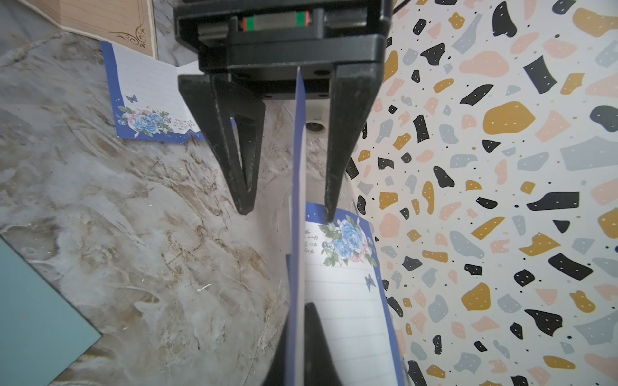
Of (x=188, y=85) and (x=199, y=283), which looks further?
(x=199, y=283)

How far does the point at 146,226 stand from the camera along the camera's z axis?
242 millimetres

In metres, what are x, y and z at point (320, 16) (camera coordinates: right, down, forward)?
(0.007, -0.070, 0.092)

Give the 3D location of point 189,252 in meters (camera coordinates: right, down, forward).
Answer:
(-0.140, 0.070, 0.264)

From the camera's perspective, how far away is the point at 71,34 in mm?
248

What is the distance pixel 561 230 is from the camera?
35.3 centimetres

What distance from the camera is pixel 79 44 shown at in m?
0.250

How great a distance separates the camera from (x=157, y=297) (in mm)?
230

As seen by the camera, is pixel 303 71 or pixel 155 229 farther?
pixel 155 229

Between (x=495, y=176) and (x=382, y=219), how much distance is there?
0.779 ft

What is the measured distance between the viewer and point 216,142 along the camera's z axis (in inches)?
4.74

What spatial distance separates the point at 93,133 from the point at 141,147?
0.140ft

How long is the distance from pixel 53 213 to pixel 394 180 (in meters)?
0.557

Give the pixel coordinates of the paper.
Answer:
(344, 300)

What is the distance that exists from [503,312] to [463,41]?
487 mm

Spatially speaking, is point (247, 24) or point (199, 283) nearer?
point (247, 24)

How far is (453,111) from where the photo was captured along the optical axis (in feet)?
1.428

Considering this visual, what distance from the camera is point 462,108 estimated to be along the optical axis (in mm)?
425
